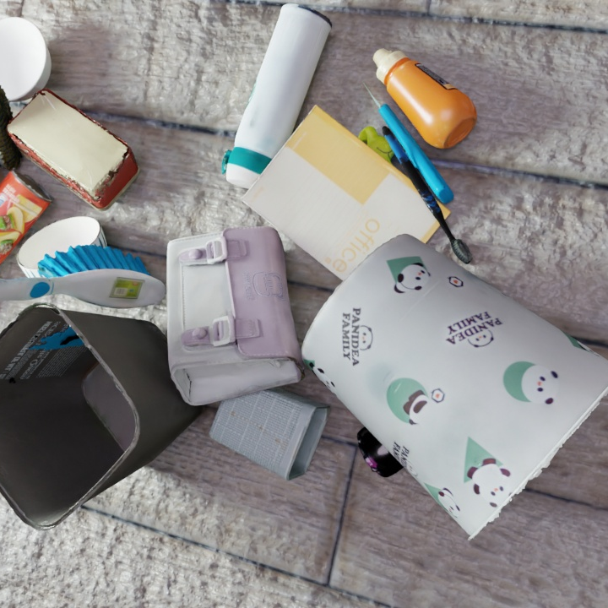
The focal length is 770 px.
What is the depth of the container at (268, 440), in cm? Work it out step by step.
Edges: (217, 408), (316, 447)
True size across the view ≈ 12.6 cm
Size in pixels = √((316 − 217)² + (447 − 408)²) = 106 px
Distance from the camera = focal length × true size ÷ size in pixels = 770 × 12.6 ÷ 106 = 91.5 cm
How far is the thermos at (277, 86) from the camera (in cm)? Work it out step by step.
Edges: (310, 9), (241, 188)
True size across the view ≈ 23.9 cm
Size in pixels = √((310 − 241)² + (188 − 9)²) = 192 px
Distance from the camera = focal length × true size ÷ size in pixels = 770 × 23.9 ÷ 192 = 95.8 cm
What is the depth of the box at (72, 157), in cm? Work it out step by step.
Edges: (22, 108), (126, 188)
True size across the view ≈ 17.3 cm
Size in pixels = √((126 − 22)² + (188 − 108)²) = 131 px
Distance from the camera = focal length × true size ÷ size in pixels = 770 × 17.3 ÷ 131 = 101.7 cm
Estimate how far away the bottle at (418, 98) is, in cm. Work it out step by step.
Edges: (376, 50), (465, 138)
True size across the view ≈ 14.7 cm
Size in pixels = √((465 − 376)² + (138 − 50)²) = 125 px
Distance from the camera = focal length × true size ÷ size in pixels = 770 × 14.7 ÷ 125 = 90.6 cm
